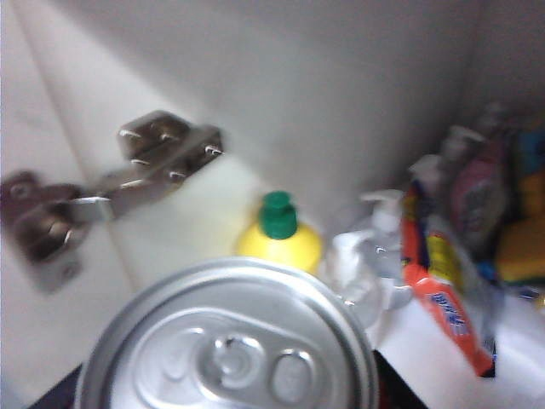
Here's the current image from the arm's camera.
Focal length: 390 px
**Question:** Can you tell how far point (4, 180) is from the camera?
**Answer:** The camera is 15.2 centimetres from point (4, 180).

**Question:** What's the z-distance of point (76, 146) from the camera?
**Answer:** Point (76, 146) sits about 16.8 centimetres away.

**Question:** Which lies at the greater depth: point (40, 49) or point (158, 301)?
**Answer:** Point (40, 49) is further.

**Question:** What's the z-distance of point (134, 331) from the camera?
**Answer:** The camera is 8.0 centimetres from point (134, 331).

**Question:** what depth is point (425, 388) at
**Answer:** Roughly 38.8 centimetres from the viewpoint.

